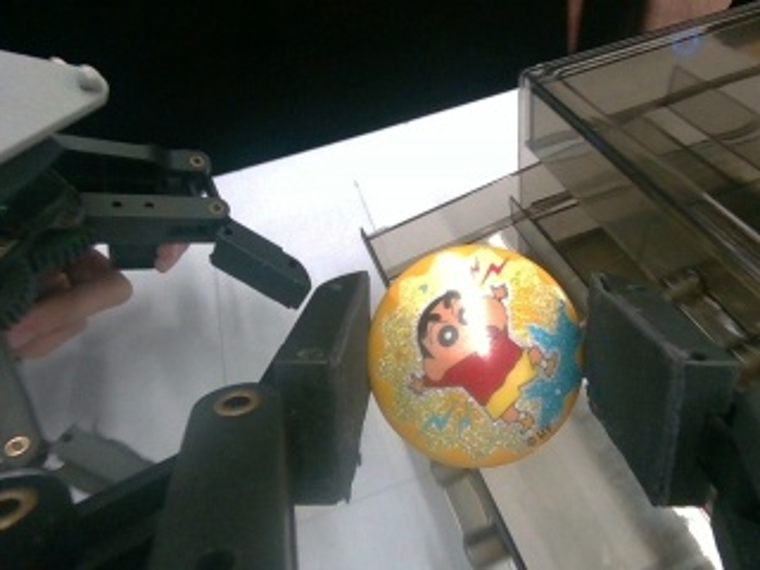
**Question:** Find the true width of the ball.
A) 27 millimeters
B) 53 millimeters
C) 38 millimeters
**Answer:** C)

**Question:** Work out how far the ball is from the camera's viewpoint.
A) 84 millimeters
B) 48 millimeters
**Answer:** A)

